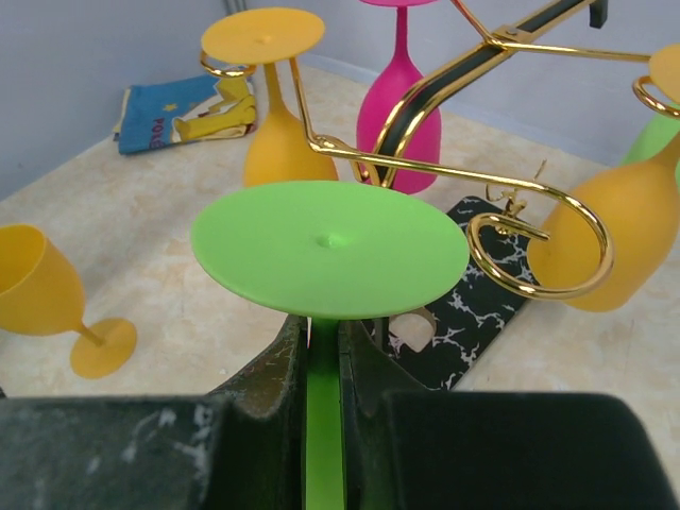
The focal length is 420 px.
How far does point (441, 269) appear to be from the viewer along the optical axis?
10.5 centimetres

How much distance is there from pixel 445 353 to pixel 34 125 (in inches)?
29.86

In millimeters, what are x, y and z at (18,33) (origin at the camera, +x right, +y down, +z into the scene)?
(-492, -345, 632)

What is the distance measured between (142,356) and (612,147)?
67.3 cm

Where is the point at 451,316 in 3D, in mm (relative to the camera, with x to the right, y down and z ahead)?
(116, 60, 436)

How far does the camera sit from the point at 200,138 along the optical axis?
69.3 centimetres

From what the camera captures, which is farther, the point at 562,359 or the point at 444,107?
the point at 444,107

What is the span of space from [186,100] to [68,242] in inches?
13.34

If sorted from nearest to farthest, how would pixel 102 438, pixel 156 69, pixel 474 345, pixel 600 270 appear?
pixel 102 438 → pixel 600 270 → pixel 474 345 → pixel 156 69

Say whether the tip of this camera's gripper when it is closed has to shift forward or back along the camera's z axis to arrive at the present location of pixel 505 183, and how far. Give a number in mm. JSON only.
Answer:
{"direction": "forward", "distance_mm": 28}

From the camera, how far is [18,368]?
46.5cm

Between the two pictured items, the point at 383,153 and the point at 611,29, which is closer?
the point at 383,153

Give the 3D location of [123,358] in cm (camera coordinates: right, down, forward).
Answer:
(-23.9, 11.1, 45.7)

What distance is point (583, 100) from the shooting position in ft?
1.873

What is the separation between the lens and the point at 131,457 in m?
0.031

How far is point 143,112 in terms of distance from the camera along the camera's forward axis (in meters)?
0.742

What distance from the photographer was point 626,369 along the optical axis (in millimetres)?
403

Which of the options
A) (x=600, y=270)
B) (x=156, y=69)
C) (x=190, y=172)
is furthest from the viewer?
(x=156, y=69)

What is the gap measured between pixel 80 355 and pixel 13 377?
0.075 metres

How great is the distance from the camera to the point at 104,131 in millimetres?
792

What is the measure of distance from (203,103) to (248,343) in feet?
1.629

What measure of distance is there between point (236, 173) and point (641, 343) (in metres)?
0.559

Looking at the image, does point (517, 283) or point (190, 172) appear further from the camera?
point (190, 172)

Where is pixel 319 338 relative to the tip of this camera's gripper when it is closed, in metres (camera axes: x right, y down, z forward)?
(-0.002, 0.002, -0.031)

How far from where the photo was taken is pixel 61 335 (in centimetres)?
48.6

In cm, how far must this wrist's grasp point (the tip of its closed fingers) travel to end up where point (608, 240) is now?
10.6

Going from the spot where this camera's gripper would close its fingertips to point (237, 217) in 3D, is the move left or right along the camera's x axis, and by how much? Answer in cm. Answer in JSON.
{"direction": "left", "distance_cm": 2.6}
